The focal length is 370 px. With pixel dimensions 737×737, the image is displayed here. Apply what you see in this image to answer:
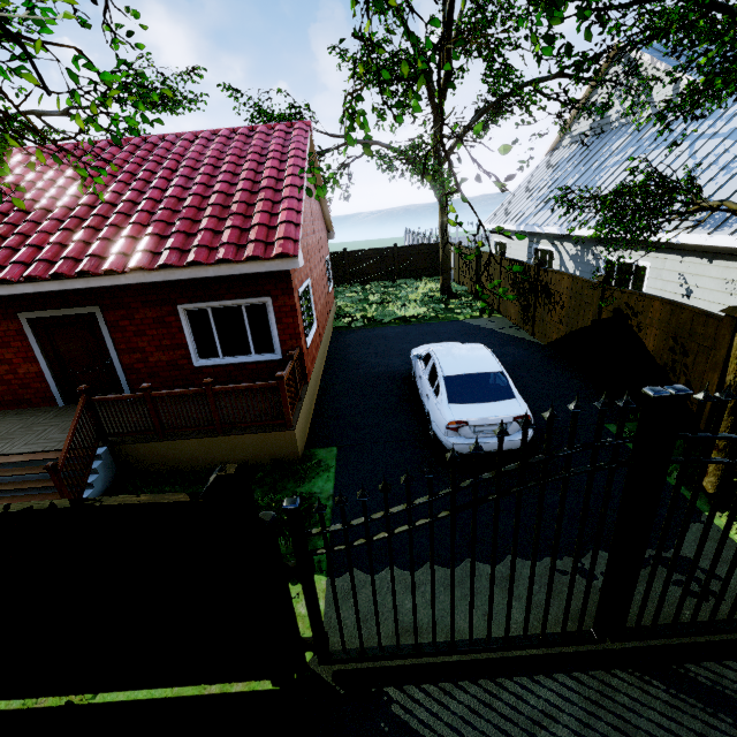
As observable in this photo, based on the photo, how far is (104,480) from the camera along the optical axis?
22.0 feet

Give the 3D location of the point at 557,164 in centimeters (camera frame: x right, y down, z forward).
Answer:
(892, -962, 1734)

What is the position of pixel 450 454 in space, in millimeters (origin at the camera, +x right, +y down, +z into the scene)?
(655, 682, 2930)

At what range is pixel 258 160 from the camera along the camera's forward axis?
30.6 feet

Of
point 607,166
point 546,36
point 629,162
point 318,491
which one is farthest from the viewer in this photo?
point 607,166

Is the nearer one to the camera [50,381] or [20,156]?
[50,381]

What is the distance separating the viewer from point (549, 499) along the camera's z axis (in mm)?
5723

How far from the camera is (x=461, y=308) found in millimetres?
16312

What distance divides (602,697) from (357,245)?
66891 millimetres

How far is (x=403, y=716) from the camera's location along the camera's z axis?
3479 millimetres

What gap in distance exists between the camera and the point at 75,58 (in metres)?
3.13

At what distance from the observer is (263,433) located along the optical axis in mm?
6812

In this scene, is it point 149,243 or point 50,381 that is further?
point 50,381

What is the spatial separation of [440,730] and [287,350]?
21.9 ft

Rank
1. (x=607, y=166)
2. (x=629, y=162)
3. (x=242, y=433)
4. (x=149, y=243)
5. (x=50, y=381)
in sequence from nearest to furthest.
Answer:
(x=242, y=433) < (x=149, y=243) < (x=50, y=381) < (x=629, y=162) < (x=607, y=166)

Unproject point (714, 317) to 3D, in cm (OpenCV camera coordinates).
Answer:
(558, -83, 594)

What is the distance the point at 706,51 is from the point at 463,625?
20.8ft

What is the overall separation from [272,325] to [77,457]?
4.16 m

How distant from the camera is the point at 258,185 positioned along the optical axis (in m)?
8.62

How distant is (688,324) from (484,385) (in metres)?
3.69

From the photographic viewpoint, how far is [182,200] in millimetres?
8445

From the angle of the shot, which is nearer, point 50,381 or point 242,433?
point 242,433

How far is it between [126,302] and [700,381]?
11.1 m
